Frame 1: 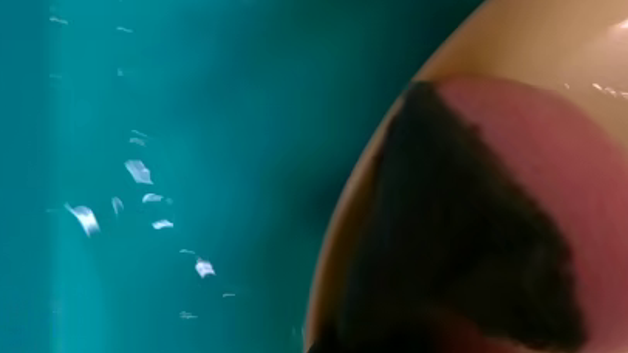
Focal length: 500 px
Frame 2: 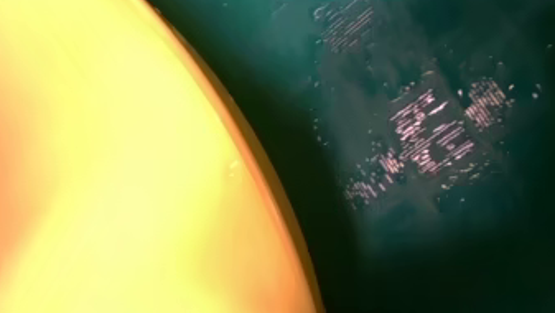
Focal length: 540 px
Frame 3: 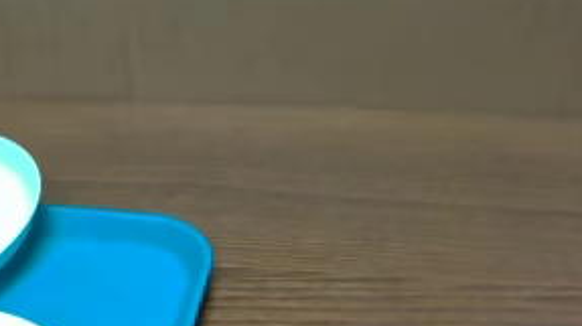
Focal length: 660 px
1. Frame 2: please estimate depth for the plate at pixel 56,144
Roughly 116 mm.
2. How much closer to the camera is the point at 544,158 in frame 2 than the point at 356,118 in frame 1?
23 mm.
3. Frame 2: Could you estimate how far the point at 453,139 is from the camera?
Roughly 86 mm.
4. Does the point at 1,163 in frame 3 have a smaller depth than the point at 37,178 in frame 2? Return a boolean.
False
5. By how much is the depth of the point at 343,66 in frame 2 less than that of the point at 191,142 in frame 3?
465 mm.
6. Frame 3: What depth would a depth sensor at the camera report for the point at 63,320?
Roughly 356 mm.
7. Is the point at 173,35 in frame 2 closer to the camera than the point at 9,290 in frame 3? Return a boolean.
True
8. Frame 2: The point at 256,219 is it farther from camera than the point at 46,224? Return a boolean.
False
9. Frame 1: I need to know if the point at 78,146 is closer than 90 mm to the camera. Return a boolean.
False
